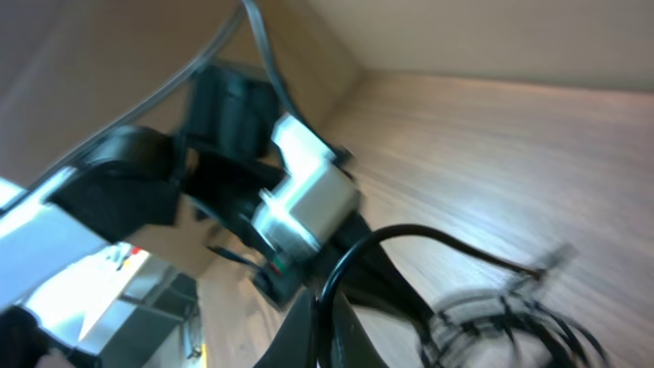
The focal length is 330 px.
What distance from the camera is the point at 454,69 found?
64.2cm

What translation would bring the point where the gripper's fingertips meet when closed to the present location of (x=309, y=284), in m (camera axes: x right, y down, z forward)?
(-0.008, 0.025, 0.100)

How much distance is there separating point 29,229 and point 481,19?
572mm

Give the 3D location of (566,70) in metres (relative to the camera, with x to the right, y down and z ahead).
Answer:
(0.334, -0.156, 0.451)

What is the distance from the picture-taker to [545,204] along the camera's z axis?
39.6 cm

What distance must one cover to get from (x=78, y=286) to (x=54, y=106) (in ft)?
6.54

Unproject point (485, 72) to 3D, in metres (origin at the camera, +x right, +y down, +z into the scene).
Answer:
(0.286, -0.196, 0.580)

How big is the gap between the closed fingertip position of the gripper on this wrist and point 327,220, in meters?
0.06

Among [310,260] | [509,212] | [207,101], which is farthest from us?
[509,212]

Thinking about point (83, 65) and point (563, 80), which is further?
point (83, 65)

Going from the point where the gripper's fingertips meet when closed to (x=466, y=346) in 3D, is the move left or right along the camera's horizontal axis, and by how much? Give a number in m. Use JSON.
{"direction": "right", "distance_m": 0.160}

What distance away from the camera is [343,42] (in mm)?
896

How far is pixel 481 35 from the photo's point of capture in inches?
20.13

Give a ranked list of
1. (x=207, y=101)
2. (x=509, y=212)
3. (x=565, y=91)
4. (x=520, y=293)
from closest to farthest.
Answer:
(x=207, y=101)
(x=520, y=293)
(x=509, y=212)
(x=565, y=91)

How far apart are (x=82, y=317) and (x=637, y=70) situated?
275.7 centimetres

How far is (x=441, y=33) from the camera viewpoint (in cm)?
57.5

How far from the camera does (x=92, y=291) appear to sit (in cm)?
220.5

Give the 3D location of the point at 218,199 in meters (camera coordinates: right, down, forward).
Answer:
(-0.077, 0.012, 0.242)

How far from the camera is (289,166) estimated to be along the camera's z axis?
6.77 inches

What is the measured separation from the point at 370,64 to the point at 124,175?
0.81 m

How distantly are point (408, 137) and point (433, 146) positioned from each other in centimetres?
7.4

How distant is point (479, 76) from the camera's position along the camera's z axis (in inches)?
23.67

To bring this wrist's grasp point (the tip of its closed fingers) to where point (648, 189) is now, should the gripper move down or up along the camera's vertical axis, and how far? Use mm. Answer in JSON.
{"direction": "up", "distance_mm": 28}

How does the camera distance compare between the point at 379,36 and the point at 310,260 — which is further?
the point at 379,36

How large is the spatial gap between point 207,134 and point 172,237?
30.63 inches

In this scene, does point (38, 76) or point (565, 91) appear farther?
point (38, 76)

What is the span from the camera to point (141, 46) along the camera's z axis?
73.7cm
